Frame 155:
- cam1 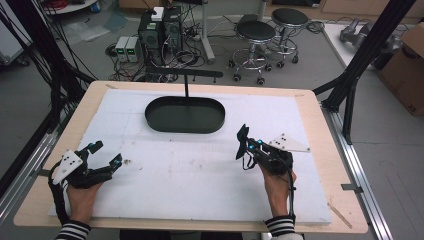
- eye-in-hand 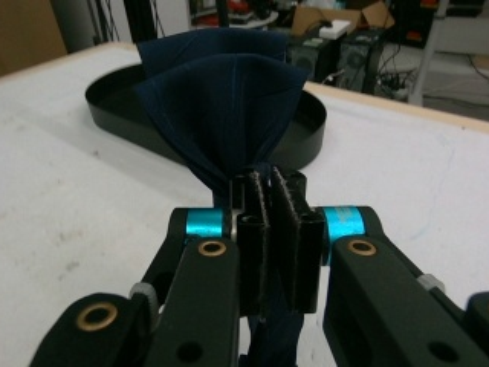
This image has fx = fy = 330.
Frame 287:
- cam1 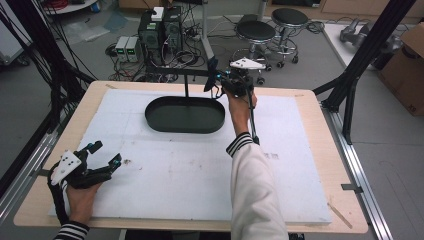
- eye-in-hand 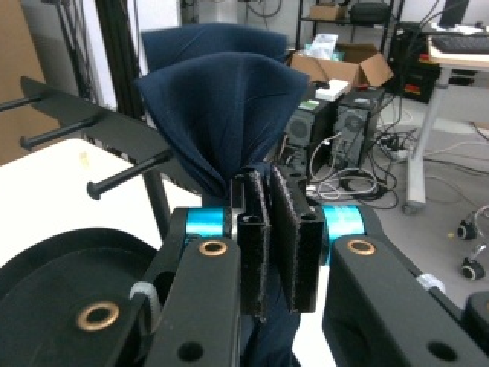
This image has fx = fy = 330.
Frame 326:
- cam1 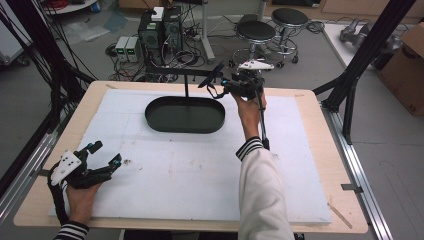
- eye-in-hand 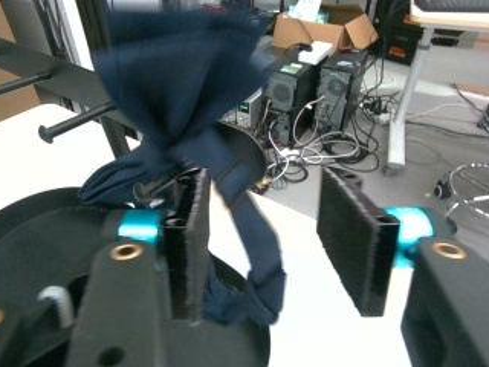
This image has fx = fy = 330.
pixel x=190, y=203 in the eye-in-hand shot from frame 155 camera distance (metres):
0.272
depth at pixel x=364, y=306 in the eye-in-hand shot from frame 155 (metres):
0.058
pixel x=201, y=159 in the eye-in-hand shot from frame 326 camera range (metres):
0.134
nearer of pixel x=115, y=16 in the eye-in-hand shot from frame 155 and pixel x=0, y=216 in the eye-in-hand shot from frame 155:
pixel x=0, y=216 in the eye-in-hand shot from frame 155
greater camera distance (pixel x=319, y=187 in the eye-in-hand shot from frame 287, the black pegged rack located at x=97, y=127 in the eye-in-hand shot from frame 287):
pixel x=319, y=187 in the eye-in-hand shot from frame 287
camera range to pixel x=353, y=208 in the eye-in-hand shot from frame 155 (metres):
0.088
